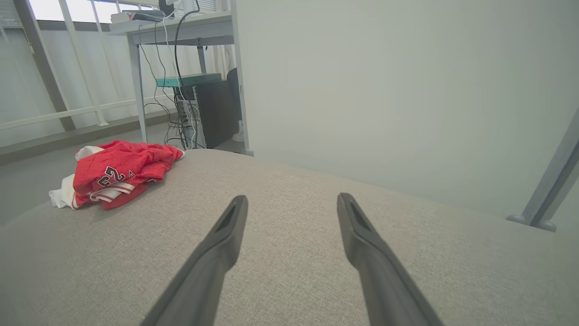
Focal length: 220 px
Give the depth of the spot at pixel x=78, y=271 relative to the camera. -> ~27.7 centimeters
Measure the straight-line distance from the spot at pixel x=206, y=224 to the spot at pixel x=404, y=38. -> ~65.0 centimeters
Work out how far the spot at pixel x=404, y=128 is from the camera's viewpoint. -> ~65.0 centimeters
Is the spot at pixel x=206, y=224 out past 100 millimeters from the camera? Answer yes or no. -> Yes
